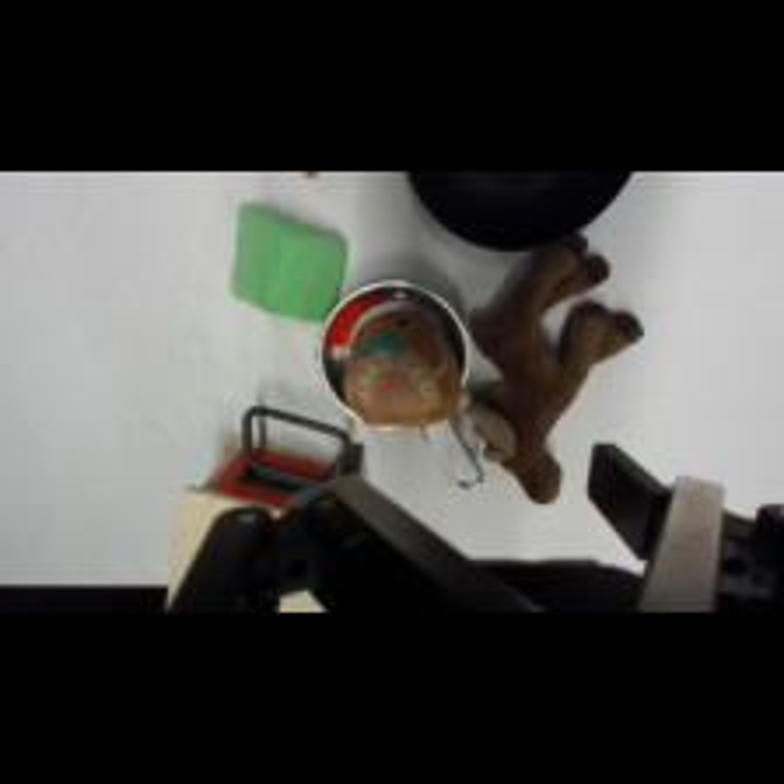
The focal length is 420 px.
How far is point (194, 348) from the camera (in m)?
0.424
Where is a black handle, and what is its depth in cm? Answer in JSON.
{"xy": [288, 446], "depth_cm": 45.7}
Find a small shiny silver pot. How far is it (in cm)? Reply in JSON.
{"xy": [442, 316], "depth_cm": 37.4}
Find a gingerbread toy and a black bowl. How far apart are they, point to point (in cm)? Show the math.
Gingerbread toy: at (400, 376), depth ≈ 33.7 cm
Black bowl: at (516, 204), depth ≈ 35.9 cm
Difference across the image ≈ 17.7 cm
Depth difference = 35.9 − 33.7 = 2.2 cm
Total distance = √(difference across the image² + depth difference²) = √(17.7² + 2.2²) = 17.8 cm
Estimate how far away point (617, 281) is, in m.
0.388
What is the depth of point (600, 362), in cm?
40.0
